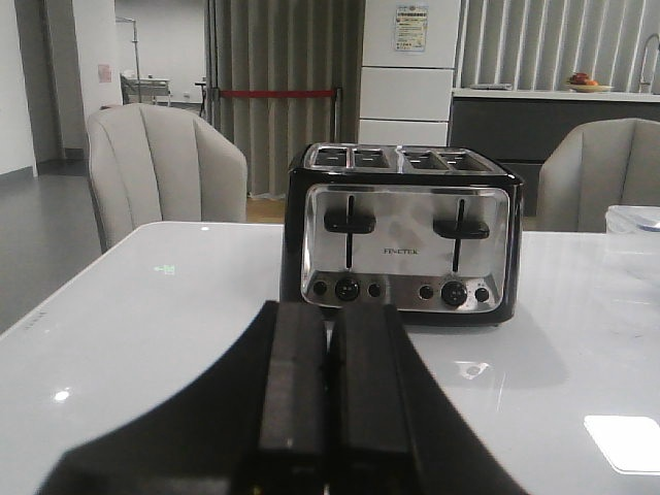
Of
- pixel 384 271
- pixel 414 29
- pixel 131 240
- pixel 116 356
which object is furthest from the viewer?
pixel 414 29

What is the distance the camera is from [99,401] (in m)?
0.426

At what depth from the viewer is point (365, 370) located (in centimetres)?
9.0

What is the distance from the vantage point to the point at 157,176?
1582mm

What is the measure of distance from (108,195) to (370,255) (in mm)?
1108

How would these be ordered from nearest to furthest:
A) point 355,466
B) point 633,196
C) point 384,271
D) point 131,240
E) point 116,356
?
point 355,466 → point 116,356 → point 384,271 → point 131,240 → point 633,196

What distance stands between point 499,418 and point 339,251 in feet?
0.725

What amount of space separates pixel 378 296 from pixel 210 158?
47.08 inches

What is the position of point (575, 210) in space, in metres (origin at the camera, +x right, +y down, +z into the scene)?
(0.800, -0.045, 1.663)

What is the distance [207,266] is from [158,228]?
208 mm

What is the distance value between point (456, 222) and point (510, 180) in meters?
0.070

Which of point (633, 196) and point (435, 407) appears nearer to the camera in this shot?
point (435, 407)

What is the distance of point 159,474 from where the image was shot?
58mm

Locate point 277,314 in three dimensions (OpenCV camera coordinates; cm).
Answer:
(-1.2, 2.0, 11.1)

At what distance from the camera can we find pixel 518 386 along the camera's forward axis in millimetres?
467

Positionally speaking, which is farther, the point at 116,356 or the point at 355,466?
the point at 116,356

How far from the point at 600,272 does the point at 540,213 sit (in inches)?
38.28

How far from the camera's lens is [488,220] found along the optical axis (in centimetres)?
52.8

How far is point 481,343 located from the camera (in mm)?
541

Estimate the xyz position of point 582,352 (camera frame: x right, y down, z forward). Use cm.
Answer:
(26.2, 13.3, 53.1)

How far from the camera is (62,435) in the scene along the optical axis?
0.385 meters

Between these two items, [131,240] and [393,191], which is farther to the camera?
[131,240]

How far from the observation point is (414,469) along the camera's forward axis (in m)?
0.070
